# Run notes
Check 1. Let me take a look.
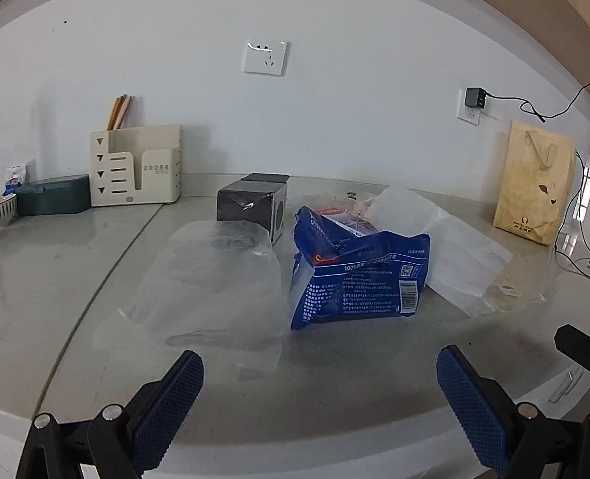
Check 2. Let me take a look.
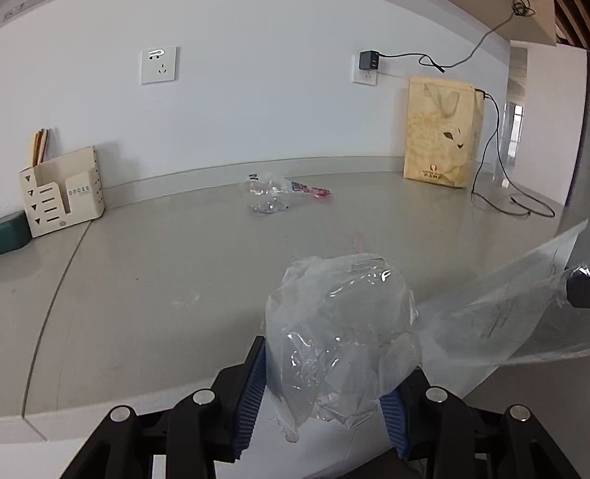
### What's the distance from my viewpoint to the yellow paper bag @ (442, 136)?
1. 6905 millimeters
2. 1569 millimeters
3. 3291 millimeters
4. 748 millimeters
4. 748 millimeters

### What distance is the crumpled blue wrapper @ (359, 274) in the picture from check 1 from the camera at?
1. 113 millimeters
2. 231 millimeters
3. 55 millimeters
2. 231 millimeters

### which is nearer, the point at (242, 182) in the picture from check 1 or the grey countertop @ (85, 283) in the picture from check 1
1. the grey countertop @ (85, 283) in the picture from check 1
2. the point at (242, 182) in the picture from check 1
1. the grey countertop @ (85, 283) in the picture from check 1

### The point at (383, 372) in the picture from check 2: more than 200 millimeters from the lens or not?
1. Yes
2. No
2. No

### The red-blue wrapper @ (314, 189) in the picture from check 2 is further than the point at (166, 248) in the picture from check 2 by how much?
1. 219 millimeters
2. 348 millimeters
1. 219 millimeters

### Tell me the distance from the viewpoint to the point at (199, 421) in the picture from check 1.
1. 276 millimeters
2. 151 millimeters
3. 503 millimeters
2. 151 millimeters

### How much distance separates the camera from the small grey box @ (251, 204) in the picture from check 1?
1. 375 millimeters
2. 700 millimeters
1. 375 millimeters

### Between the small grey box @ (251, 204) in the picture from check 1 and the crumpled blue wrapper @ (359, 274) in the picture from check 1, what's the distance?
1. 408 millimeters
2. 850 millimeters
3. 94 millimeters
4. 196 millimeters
4. 196 millimeters

